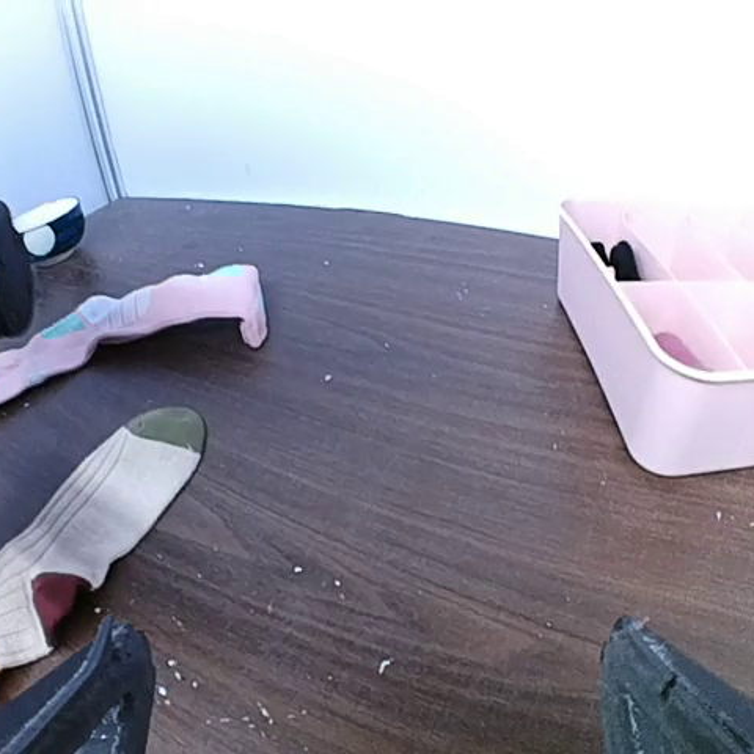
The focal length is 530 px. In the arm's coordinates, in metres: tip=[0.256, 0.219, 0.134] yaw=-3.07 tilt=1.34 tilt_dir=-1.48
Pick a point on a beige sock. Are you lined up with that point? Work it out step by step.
Beige sock: at (3, 616)
Where the gripper would land if lowered vertically: below the picture
Offset right in the picture ≈ -0.209 m
Offset up in the picture ≈ 0.056 m
Picture right, in the arm's axes = (cos(yaw), sin(yaw)) = (cos(-3.07), sin(-3.07)) = (-0.997, -0.072)
Picture up, in the arm's axes = (-sin(yaw), cos(yaw)) = (0.072, -0.997)
Move = offset right · picture right + offset up · picture up = -0.209 · (-0.997, -0.072) + 0.056 · (0.072, -0.997) = (0.212, -0.041) m
Goal = tip + move = (0.256, 0.219) + (0.212, -0.041) = (0.468, 0.178) m
Length of the move = √(0.212² + (-0.041)²) = 0.216 m
Lined up (within 0.02 m)? 0.216 ≥ 0.02, so no
